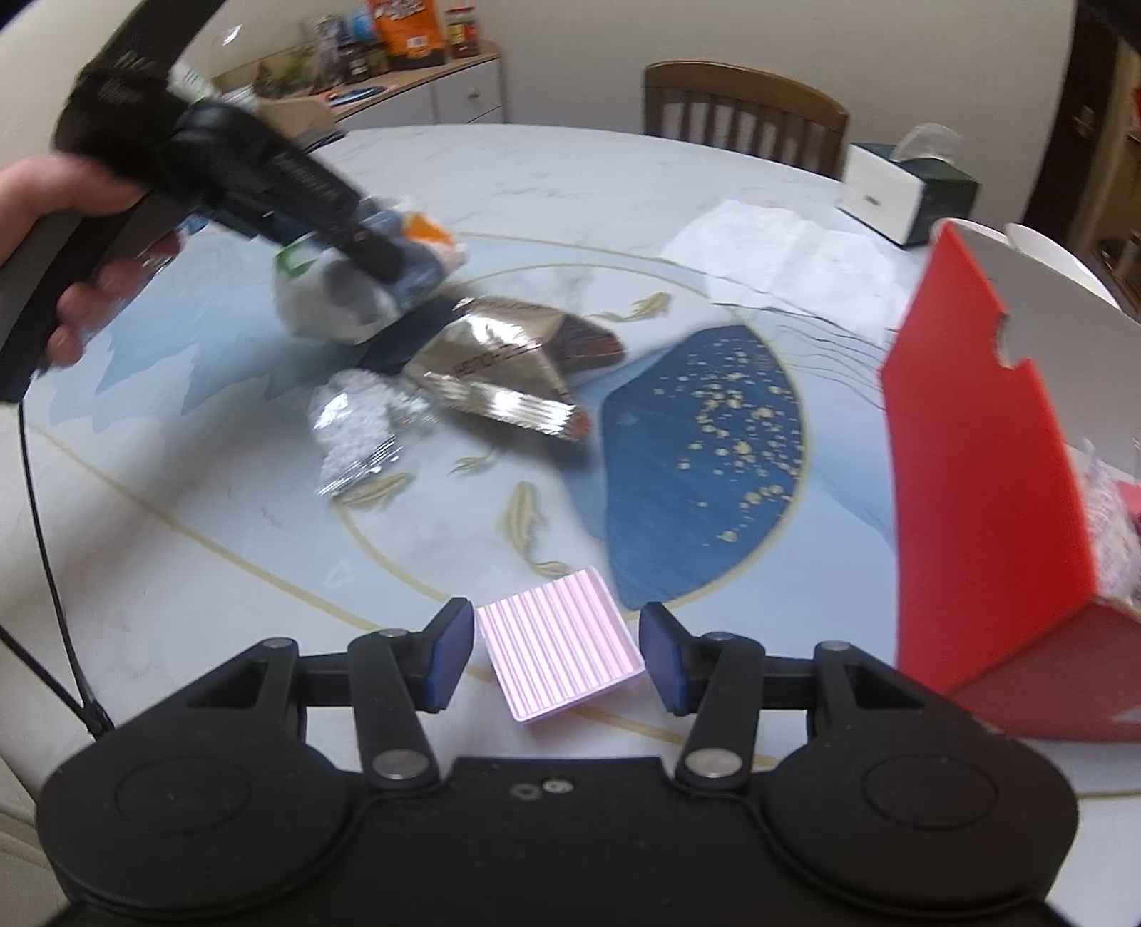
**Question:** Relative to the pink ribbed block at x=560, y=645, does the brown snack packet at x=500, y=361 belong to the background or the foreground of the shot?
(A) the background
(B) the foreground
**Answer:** A

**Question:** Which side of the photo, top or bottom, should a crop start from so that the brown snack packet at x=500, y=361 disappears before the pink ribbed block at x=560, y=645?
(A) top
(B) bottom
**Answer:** A

